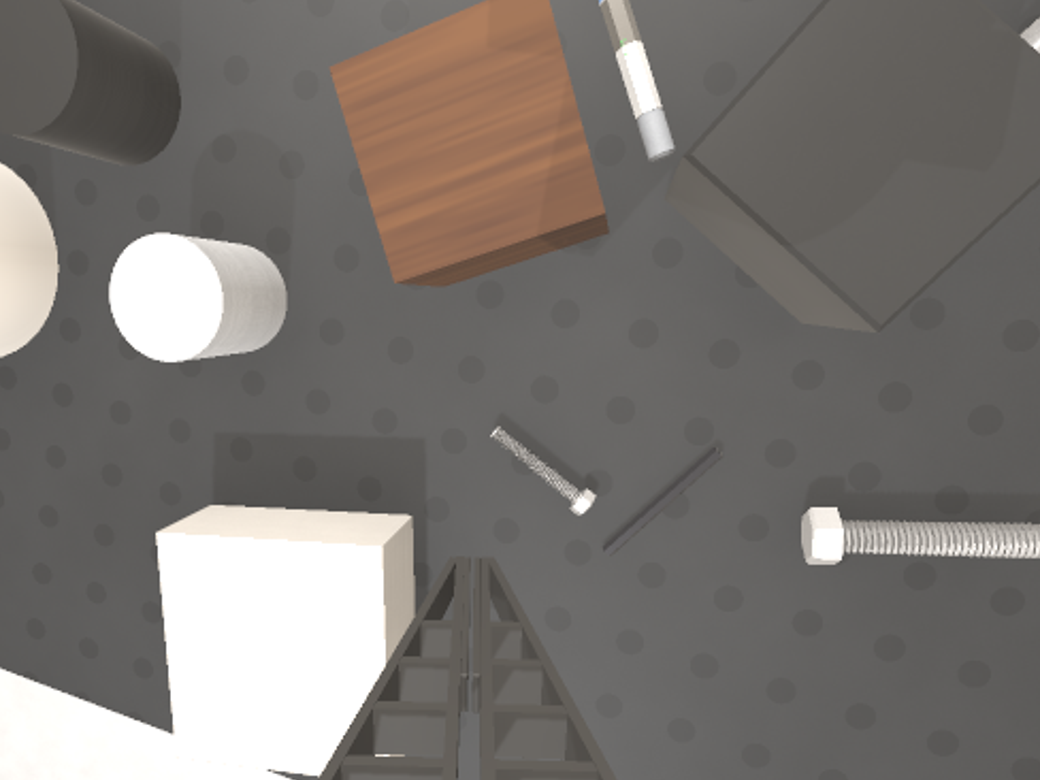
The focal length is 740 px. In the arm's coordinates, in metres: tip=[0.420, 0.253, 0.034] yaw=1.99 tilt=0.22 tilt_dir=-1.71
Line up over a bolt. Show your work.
Bolt: at (548, 474)
Going straight down, the gripper lands at: (525, 475)
Gap right in the image: about 0.008 m
Gap up in the image: about 0.003 m
Image right, in the arm's axes = (cos(yaw), sin(yaw)) = (cos(1.99), sin(1.99)) = (-0.407, 0.913)
Image up, in the arm's axes = (-sin(yaw), cos(yaw)) = (-0.913, -0.407)
Move = gap right * image right + gap up * image up = 0.008 * (-0.407, 0.913) + 0.003 * (-0.913, -0.407) = (-0.006, 0.006) m
New position = tip + move = (0.420, 0.253) + (-0.006, 0.006) = (0.414, 0.259) m
Distance to move = sqrt((-0.006)^2 + 0.006^2) = 0.008 m
Lined up already (within 0.02 m)? 0.008 < 0.02, so yes
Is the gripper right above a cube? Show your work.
Cube: at (472, 141)
Going straight down, the gripper lands at: (525, 475)
Gap right in the image: about -0.009 m
Gap up in the image: about 0.095 m
Image right, in the arm's axes = (cos(yaw), sin(yaw)) = (cos(1.99), sin(1.99)) = (-0.407, 0.913)
Image up, in the arm's axes = (-sin(yaw), cos(yaw)) = (-0.913, -0.407)
Move = gap right * image right + gap up * image up = -0.009 * (-0.407, 0.913) + 0.095 * (-0.913, -0.407) = (-0.083, -0.047) m
New position = tip + move = (0.420, 0.253) + (-0.083, -0.047) = (0.337, 0.206) m
Distance to move = sqrt((-0.083)^2 + (-0.047)^2) = 0.095 m
Lined up (within 0.02 m)? 0.095 >= 0.02, so no
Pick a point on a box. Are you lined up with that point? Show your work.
Box: at (280, 627)
Going straight down, the gripper lands at: (525, 475)
Gap right in the image: about -0.073 m
Gap up in the image: about -0.045 m
Image right, in the arm's axes = (cos(yaw), sin(yaw)) = (cos(1.99), sin(1.99)) = (-0.407, 0.913)
Image up, in the arm's axes = (-sin(yaw), cos(yaw)) = (-0.913, -0.407)
Move = gap right * image right + gap up * image up = -0.073 * (-0.407, 0.913) + (-0.045) * (-0.913, -0.407) = (0.071, -0.048) m
New position = tip + move = (0.420, 0.253) + (0.071, -0.048) = (0.491, 0.205) m
Distance to move = sqrt(0.071^2 + (-0.048)^2) = 0.086 m
Lined up (within 0.02 m)? 0.086 >= 0.02, so no
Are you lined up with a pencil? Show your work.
Pencil: at (627, 43)
Going straight down, the gripper lands at: (525, 475)
Gap right in the image: about 0.027 m
Gap up in the image: about 0.129 m
Image right, in the arm's axes = (cos(yaw), sin(yaw)) = (cos(1.99), sin(1.99)) = (-0.407, 0.913)
Image up, in the arm's axes = (-sin(yaw), cos(yaw)) = (-0.913, -0.407)
Move = gap right * image right + gap up * image up = 0.027 * (-0.407, 0.913) + 0.129 * (-0.913, -0.407) = (-0.129, -0.028) m
New position = tip + move = (0.420, 0.253) + (-0.129, -0.028) = (0.291, 0.225) m
Distance to move = sqrt((-0.129)^2 + (-0.028)^2) = 0.132 m
Lined up (within 0.02 m)? 0.132 >= 0.02, so no
